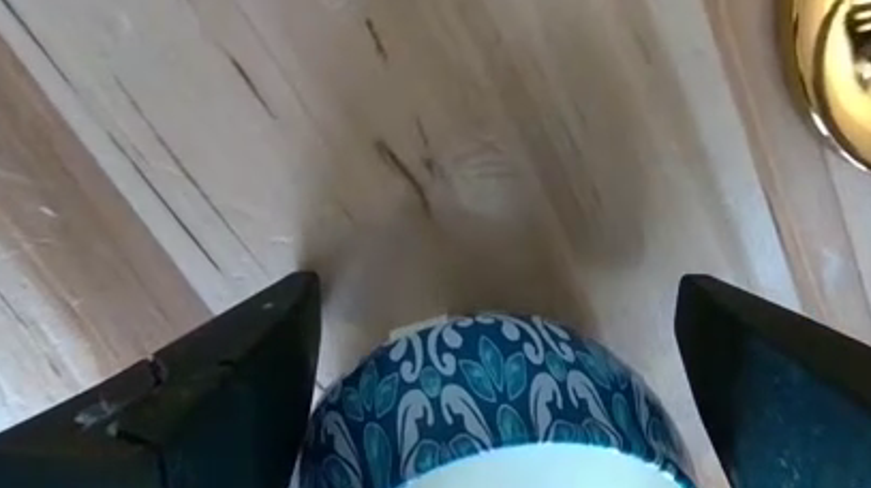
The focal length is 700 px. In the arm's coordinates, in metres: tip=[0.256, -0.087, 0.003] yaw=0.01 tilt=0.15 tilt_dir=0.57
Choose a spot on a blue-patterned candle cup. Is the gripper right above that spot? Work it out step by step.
Blue-patterned candle cup: at (570, 478)
Spot straight below the gripper: (507, 320)
Gap right in the image ~ 0.005 m
Gap up in the image ~ -0.013 m
Image right, in the arm's axes = (cos(yaw), sin(yaw)) = (cos(0.01), sin(0.01)) = (1.000, 0.010)
Image up, in the arm's axes = (-sin(yaw), cos(yaw)) = (-0.010, 1.000)
Move = gap right * image right + gap up * image up = 0.005 * (1.000, 0.010) + (-0.013) * (-0.010, 1.000) = (0.005, -0.013) m
Goal = tip + move = (0.256, -0.087) + (0.005, -0.013) = (0.261, -0.100) m
Length of the move = sqrt(0.005**2 + (-0.013)**2) = 0.014 m
Lined up (within 0.02 m)? 0.014 < 0.02, so yes
